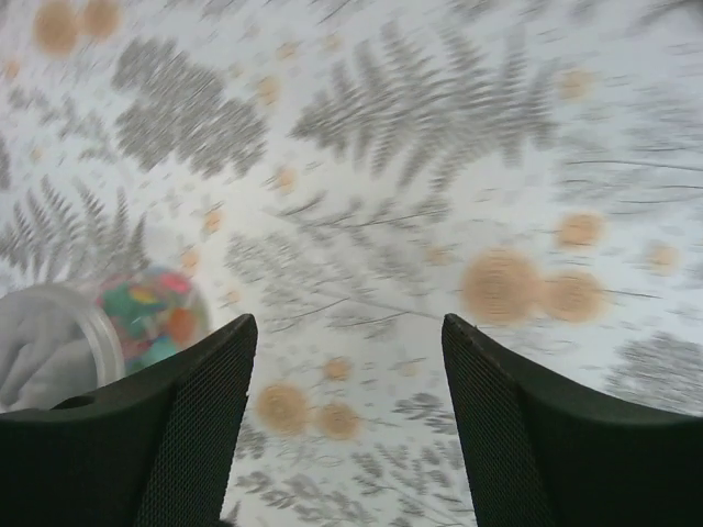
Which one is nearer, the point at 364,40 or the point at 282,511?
the point at 364,40

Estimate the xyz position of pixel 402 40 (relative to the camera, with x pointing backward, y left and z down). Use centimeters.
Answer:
(-25.5, -3.0, -13.6)

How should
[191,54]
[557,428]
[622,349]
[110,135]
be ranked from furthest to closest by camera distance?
[110,135]
[191,54]
[622,349]
[557,428]

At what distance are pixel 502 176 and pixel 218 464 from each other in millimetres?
214

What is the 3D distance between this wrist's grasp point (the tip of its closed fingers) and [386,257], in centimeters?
13.1

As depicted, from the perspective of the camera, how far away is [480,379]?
4.22 inches

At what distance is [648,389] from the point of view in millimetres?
246

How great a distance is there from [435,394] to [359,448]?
0.067 m

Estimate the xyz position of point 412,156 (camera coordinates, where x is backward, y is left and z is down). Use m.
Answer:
(-0.263, -0.037, -0.068)

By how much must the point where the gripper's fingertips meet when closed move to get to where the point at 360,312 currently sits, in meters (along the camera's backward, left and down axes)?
(-0.135, -0.007, 0.010)

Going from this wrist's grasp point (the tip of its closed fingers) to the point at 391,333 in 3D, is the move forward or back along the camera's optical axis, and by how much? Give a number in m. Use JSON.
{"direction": "forward", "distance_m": 0.132}

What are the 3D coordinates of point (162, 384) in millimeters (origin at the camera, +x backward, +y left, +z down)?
(-86, 38, 23)

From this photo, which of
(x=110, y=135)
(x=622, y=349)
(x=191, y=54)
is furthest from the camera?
(x=110, y=135)

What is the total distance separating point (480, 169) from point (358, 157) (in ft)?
0.245

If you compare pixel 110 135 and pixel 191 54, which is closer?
pixel 191 54

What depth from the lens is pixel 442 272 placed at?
26.8 cm

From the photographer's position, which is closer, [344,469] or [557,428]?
[557,428]

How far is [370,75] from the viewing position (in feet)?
0.862

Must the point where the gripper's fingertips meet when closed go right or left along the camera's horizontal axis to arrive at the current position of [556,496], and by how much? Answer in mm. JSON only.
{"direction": "right", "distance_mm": 34}

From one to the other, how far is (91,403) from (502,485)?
8.3cm

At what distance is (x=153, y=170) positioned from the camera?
0.310 m

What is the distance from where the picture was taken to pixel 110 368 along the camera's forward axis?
0.217 meters

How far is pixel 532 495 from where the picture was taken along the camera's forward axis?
0.251 ft

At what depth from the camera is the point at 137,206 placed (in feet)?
1.041

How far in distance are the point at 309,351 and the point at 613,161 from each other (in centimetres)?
21.8

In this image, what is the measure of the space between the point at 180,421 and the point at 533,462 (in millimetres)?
68

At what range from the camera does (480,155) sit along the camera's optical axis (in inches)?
9.96
